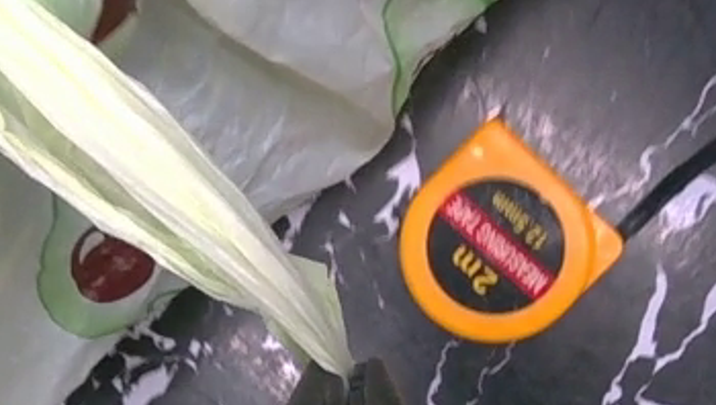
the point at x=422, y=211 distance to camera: 26.4 centimeters
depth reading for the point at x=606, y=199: 27.6 centimeters
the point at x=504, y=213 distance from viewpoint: 26.0 centimeters
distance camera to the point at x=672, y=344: 27.1 centimeters
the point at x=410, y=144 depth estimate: 28.5 centimeters
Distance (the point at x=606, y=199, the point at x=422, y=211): 5.9 centimeters
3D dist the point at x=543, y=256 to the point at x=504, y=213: 1.7 centimeters
